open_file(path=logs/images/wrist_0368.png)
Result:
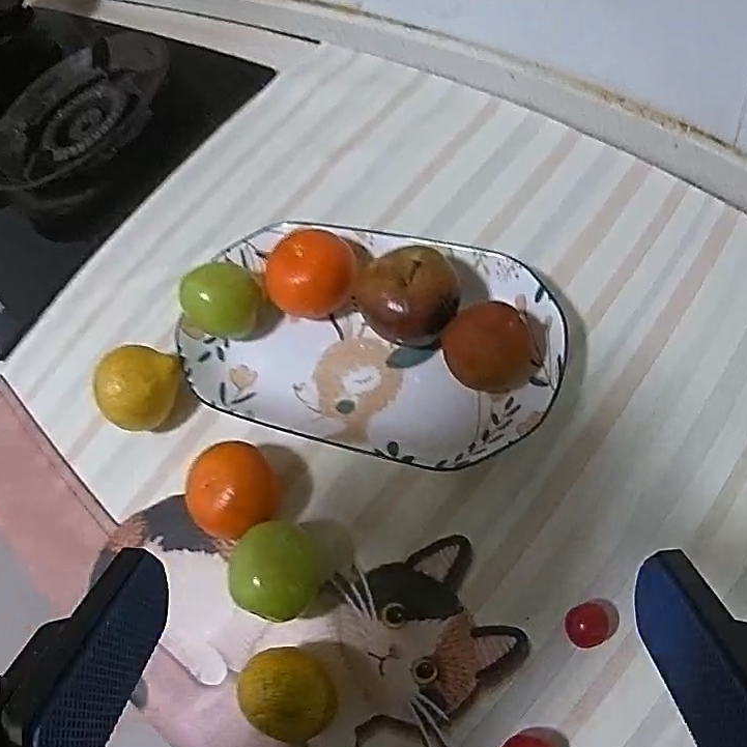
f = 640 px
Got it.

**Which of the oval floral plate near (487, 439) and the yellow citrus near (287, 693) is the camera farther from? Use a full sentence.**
Of the two, the oval floral plate near (487, 439) and the yellow citrus near (287, 693), the farther is the oval floral plate.

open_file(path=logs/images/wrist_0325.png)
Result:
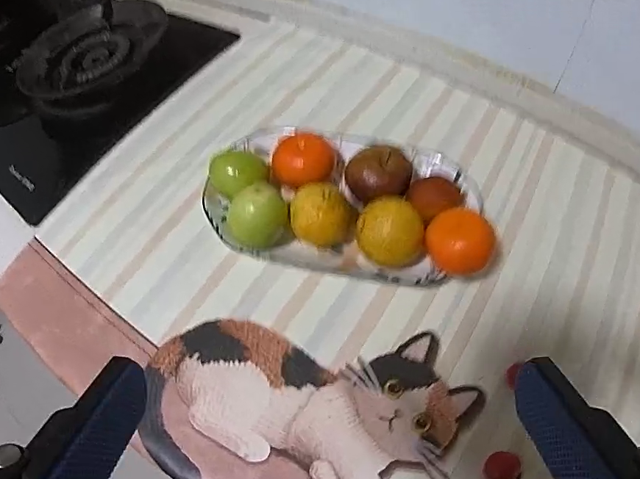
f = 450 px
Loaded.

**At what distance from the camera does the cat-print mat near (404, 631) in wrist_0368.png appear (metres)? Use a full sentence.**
Measured from the camera, the cat-print mat near (404, 631) in wrist_0368.png is 0.365 m away.

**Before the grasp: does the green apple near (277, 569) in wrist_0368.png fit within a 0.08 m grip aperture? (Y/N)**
Y

